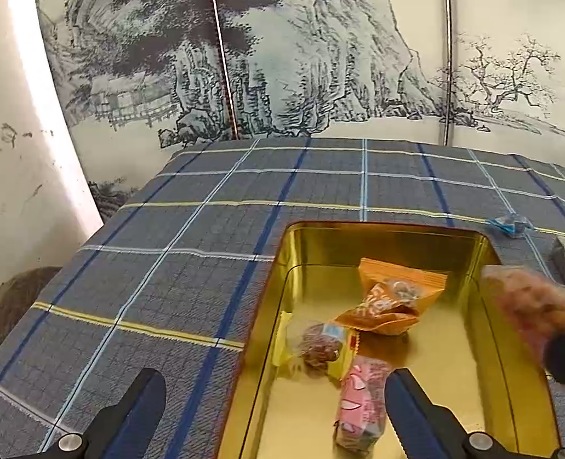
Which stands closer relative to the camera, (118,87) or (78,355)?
(78,355)

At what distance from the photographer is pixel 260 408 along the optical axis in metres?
0.193

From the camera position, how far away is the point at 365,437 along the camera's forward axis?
0.145 metres

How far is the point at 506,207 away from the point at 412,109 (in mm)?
385

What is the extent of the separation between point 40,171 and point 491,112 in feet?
3.888

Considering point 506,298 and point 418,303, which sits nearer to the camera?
point 506,298

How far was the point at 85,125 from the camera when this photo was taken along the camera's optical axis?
0.790 metres

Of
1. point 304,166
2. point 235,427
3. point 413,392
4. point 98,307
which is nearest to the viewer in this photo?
point 413,392

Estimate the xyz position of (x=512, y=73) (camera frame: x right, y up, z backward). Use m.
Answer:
(0.509, 0.377, -0.574)

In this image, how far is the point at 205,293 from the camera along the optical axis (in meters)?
0.293

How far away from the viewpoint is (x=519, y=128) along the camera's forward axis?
62.9 centimetres

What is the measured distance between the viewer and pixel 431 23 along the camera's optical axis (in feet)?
1.885

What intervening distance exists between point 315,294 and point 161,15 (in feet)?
2.341

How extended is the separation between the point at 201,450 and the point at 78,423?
0.102 m

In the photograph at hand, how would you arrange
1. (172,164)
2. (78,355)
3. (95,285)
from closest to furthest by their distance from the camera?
(78,355) → (95,285) → (172,164)

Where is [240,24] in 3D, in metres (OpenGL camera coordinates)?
(-0.085, 0.450, -0.631)

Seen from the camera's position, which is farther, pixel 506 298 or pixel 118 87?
pixel 118 87

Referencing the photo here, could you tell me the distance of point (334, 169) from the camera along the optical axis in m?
0.503

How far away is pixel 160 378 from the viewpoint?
10.0cm

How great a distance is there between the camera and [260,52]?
2.186ft

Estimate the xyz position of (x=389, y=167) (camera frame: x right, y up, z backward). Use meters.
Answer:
(0.163, 0.099, -0.499)

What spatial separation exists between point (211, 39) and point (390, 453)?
77.5 cm

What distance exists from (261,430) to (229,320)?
0.330 feet
